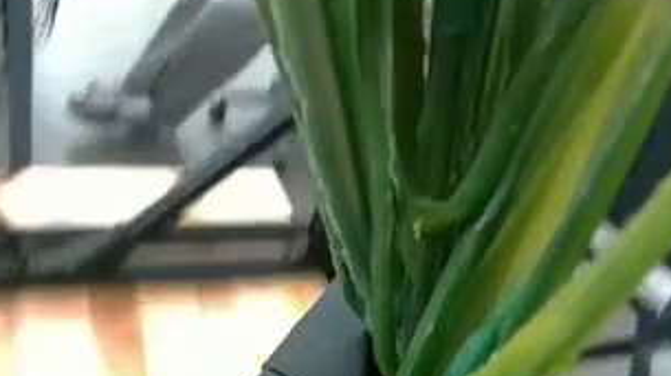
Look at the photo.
estimated depth of the spot at (x=320, y=319) (millimetres) ... 88
camera-to-spot at (x=115, y=93) distance (millimetres) ... 2382
depth of the spot at (x=344, y=372) (millimetres) ... 73
which farther the spot at (x=80, y=185) vs the spot at (x=342, y=67) ... spot at (x=80, y=185)
3D dist the spot at (x=320, y=319) to the spot at (x=115, y=93) (millimetres) ... 2435
farther target (the spot at (x=139, y=258), the spot at (x=513, y=122)) ... spot at (x=139, y=258)
